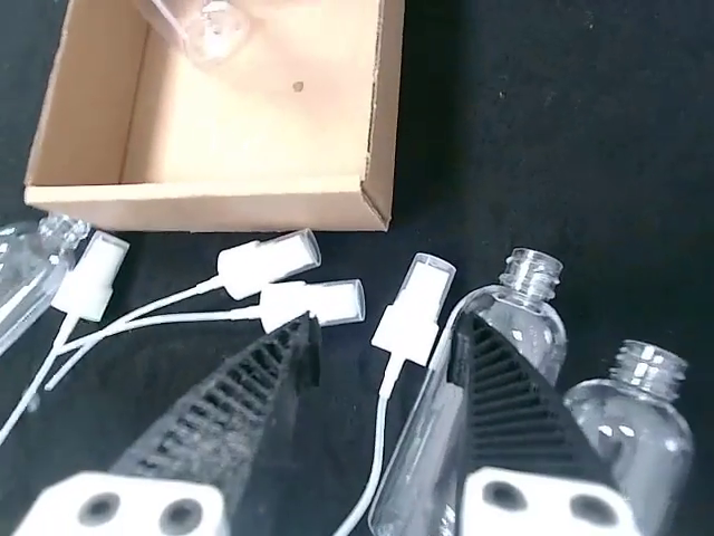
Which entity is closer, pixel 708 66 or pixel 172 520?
pixel 172 520

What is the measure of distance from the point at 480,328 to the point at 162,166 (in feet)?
0.697

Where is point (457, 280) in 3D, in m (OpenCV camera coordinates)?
(0.045, 0.007, 0.213)

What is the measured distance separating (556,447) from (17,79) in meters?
0.366

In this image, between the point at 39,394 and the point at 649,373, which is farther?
the point at 39,394

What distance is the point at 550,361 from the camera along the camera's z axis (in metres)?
0.169

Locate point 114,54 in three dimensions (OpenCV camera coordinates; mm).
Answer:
(-127, -113, 274)

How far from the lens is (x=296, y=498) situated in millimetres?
211

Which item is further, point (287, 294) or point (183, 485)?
point (287, 294)

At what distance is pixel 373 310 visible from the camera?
0.724ft

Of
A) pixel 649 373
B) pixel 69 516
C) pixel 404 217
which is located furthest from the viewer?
pixel 404 217

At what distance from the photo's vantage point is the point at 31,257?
11.05 inches

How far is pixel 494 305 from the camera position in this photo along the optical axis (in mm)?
175

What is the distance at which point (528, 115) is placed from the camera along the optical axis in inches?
8.68

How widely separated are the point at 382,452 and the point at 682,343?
4.74 inches

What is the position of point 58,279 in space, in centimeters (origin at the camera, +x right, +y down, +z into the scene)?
(-15.6, 0.9, 27.2)

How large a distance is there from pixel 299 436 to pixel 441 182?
0.414 feet

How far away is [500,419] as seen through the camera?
9.5 centimetres

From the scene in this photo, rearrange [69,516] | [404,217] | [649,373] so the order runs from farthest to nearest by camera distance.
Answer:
[404,217] > [649,373] > [69,516]

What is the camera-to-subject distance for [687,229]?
0.633 ft

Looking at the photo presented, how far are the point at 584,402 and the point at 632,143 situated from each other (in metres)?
0.108

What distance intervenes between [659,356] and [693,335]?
0.118 feet

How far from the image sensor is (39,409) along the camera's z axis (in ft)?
0.845
